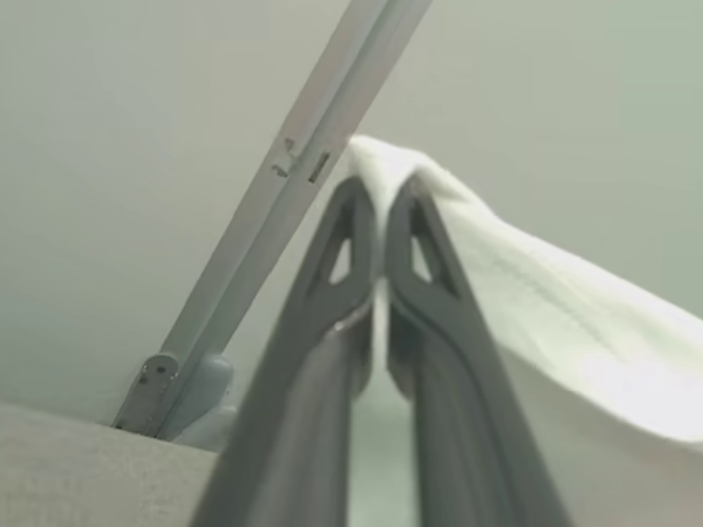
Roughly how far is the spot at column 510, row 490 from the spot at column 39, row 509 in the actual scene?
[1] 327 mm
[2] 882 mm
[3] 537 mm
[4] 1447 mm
1
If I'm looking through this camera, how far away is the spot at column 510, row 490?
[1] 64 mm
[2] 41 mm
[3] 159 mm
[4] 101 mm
1
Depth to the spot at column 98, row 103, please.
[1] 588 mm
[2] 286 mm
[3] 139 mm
1
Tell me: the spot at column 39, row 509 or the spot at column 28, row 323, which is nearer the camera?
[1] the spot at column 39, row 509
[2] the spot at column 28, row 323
1
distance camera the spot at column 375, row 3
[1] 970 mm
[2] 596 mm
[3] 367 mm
2
